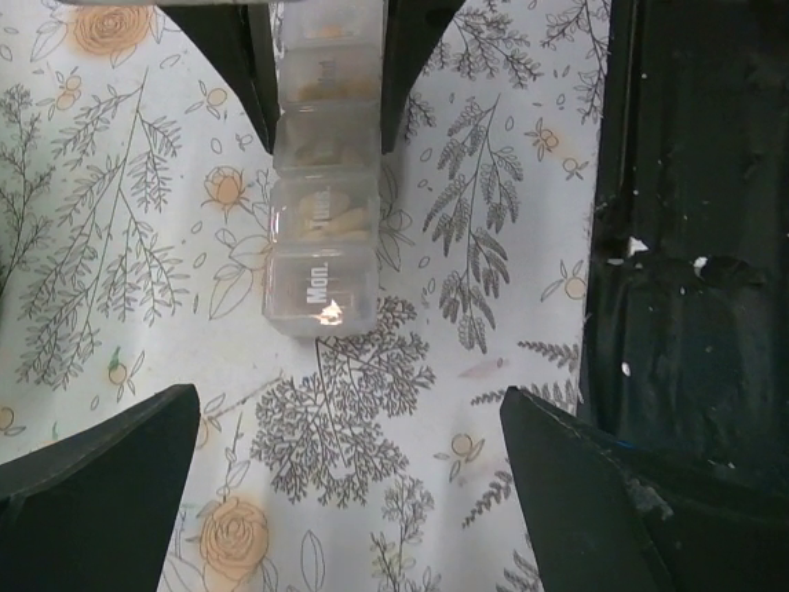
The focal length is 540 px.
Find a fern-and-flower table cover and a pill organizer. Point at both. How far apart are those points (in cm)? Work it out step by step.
Fern-and-flower table cover: at (353, 529), depth: about 19.3 cm
Pill organizer: at (321, 288), depth: about 19.3 cm
Offset across the image: about 8.7 cm
Depth offset = 19.3 - 19.3 = 0.0 cm
Distance = sqrt(offset across the image^2 + depth offset^2) = sqrt(8.7^2 + 0.0^2) = 8.7 cm
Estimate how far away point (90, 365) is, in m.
0.222
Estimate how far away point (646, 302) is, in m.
0.202
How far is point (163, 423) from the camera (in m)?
0.122
